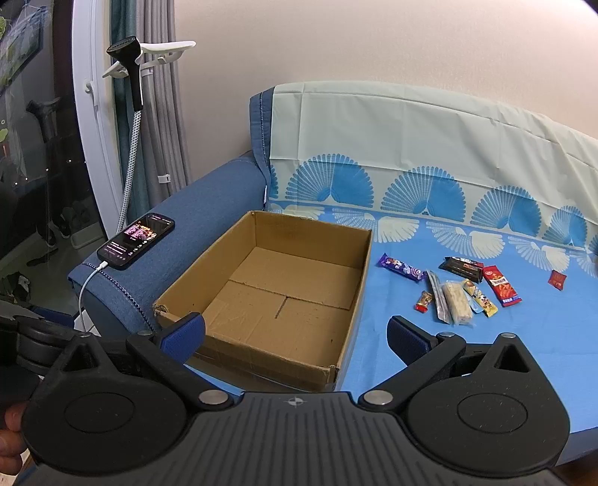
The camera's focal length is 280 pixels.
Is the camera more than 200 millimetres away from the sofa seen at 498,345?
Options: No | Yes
No
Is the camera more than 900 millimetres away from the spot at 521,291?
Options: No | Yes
No
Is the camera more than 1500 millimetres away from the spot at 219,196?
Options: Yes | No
No
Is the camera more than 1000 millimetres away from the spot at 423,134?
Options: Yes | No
No
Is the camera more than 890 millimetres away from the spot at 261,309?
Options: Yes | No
No
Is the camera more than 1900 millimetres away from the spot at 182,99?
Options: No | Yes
No
